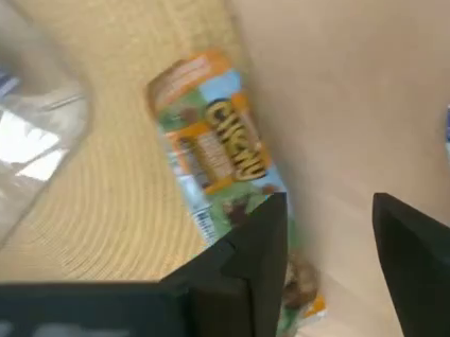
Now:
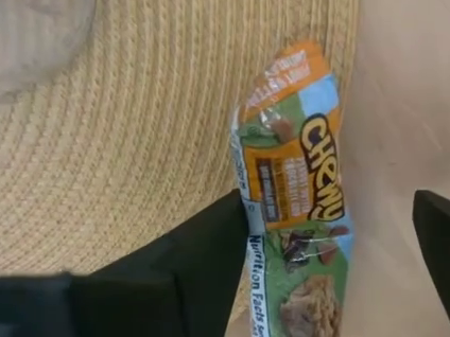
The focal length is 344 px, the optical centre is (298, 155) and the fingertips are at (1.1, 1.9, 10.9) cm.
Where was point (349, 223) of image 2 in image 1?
[279, 180]
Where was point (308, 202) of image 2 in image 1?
[228, 166]
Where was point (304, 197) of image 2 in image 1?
[224, 163]
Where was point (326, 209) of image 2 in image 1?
[247, 169]
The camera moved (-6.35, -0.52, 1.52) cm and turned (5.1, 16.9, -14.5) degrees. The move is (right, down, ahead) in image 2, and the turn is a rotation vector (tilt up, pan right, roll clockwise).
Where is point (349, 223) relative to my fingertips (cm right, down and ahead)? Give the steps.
In image 1: (279, 180)
Lens distortion: small
With the camera's turn undone = (279, 180) rotated by (-5.1, -16.9, 14.5) degrees = (162, 194)
Disparity in x = 162 - 349 = -187 px
Pixels from centre = 162 - 298 = -136 px
Depth = (focal length * move right - pixels from centre * move ahead) / disparity = (344 * (-6.35) - (-136) * 1.52) / (-187) = (-2184.4 - (-206.72)) / (-187) = -1977.68 / (-187) = 10.6 cm
Right of the camera = (x - centre x) * depth / focal length = (349 - 298) * 10.6 / 344 = 1.6 cm
Down from the camera = (y - centre y) * depth / focal length = (223 - 155) * 10.6 / 344 = 2.1 cm
From the fingertips = (right, down, depth) - fingertips = (1.6, 2.1, 10.6) - (1.1, 1.9, 10.9) = (0.5, 0.2, -0.3) cm
Between the fingers? yes
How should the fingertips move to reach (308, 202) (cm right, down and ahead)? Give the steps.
In image 1: (228, 166)
Lens distortion: small
With the camera's turn undone = (228, 166) rotated by (-5.1, -16.9, 14.5) degrees = (108, 166)
Disparity in x = 108 - 308 = -200 px
Pixels from centre = 108 - 298 = -190 px
Depth = (focal length * move right - pixels from centre * move ahead) / disparity = (344 * (-6.35) - (-190) * 1.52) / (-200) = (-2184.4 - (-288.8)) / (-200) = -1895.6 / (-200) = 9.5 cm
Right of the camera = (x - centre x) * depth / focal length = (308 - 298) * 9.5 / 344 = 0.3 cm
Down from the camera = (y - centre y) * depth / focal length = (202 - 155) * 9.5 / 344 = 1.3 cm
From the fingertips = (right, down, depth) - fingertips = (0.3, 1.3, 9.5) - (1.1, 1.9, 10.9) = (-0.8, -0.6, -1.4) cm
Between the fingers? maybe
